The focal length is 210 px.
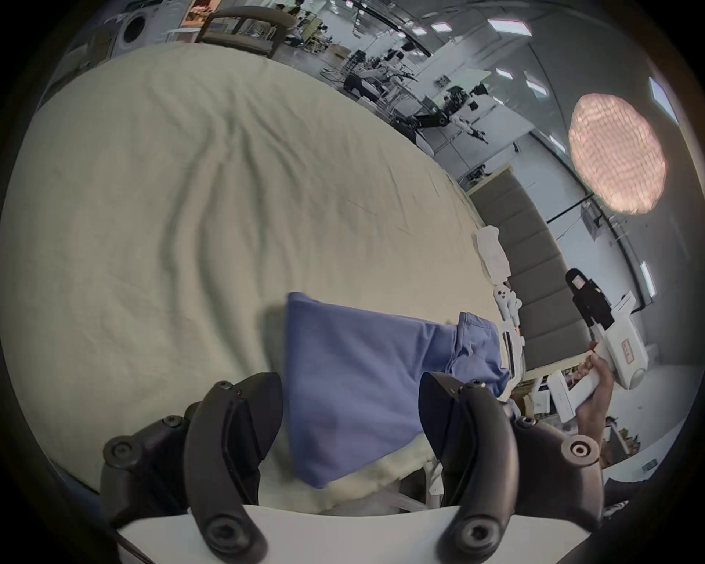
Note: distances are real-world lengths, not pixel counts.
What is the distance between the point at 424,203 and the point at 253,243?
0.476m

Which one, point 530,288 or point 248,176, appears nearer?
point 248,176

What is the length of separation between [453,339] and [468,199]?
1.154 m

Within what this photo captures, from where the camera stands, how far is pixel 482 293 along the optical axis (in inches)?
21.90

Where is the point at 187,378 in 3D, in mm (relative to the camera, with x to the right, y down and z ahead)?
(-117, 68, 107)

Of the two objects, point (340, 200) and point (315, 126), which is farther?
point (315, 126)

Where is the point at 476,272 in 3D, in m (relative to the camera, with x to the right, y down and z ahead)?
(0.396, -0.033, 0.590)

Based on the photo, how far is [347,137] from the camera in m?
0.414

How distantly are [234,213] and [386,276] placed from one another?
8.09 inches

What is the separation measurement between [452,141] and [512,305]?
3.290m

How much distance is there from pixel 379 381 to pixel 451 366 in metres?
0.144

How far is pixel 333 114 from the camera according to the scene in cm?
43.8

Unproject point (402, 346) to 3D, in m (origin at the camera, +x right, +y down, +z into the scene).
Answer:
(0.053, 0.068, 0.209)

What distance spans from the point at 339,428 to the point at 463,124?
2968 millimetres

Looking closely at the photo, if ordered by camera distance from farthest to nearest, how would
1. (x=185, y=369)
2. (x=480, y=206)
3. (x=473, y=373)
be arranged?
(x=480, y=206), (x=473, y=373), (x=185, y=369)

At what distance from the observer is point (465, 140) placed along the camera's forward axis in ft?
8.110

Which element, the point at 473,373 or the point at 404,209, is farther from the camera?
the point at 404,209

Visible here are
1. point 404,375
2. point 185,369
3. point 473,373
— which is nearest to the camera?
point 185,369

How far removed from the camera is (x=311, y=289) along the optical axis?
0.202 metres

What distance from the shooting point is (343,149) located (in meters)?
0.370

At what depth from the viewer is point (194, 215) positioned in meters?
0.151

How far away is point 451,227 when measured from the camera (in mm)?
589

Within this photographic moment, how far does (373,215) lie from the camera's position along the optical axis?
0.328 meters
